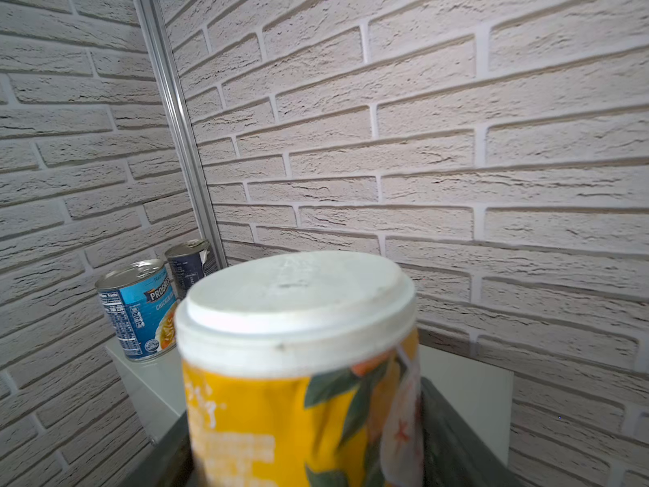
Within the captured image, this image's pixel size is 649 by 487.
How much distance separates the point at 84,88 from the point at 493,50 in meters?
0.668

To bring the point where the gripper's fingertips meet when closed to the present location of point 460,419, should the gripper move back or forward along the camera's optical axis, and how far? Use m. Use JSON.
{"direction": "back", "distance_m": 0.022}

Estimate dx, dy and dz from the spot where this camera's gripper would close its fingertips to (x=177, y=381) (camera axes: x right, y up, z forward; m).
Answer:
(-0.182, -0.114, 0.248)

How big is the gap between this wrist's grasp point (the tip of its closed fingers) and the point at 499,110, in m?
0.348

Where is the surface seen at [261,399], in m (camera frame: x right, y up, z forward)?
(-0.012, -0.027, 0.051)

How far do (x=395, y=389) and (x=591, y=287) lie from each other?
15.56 inches

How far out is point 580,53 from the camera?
0.857ft

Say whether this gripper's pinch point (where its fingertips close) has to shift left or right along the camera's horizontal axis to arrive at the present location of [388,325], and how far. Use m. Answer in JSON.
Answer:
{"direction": "right", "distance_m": 0.017}

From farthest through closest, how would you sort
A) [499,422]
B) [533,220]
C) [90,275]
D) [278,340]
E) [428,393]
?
[90,275]
[533,220]
[499,422]
[428,393]
[278,340]

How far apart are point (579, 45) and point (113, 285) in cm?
57.1

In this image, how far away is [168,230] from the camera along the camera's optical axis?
2.130 feet

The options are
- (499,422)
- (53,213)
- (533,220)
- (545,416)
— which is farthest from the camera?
(53,213)

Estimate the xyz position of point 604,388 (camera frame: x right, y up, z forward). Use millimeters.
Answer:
(350, -169, 357)

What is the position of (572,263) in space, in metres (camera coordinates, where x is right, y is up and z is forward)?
(0.289, -0.022, 0.328)

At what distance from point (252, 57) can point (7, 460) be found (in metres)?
0.775

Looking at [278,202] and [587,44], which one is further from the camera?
[278,202]

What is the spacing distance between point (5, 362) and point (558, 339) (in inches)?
33.17

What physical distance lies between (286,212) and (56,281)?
1.432 ft

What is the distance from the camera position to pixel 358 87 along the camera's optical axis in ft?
1.267

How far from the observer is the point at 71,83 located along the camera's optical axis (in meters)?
0.480

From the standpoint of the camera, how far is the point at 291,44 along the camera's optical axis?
41.9 centimetres

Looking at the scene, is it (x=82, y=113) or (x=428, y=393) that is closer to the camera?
(x=428, y=393)

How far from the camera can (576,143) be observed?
0.939 ft

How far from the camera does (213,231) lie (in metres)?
0.717

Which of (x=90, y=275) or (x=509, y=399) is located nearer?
(x=509, y=399)

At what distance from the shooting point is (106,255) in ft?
1.799

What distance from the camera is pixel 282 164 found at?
52.2cm
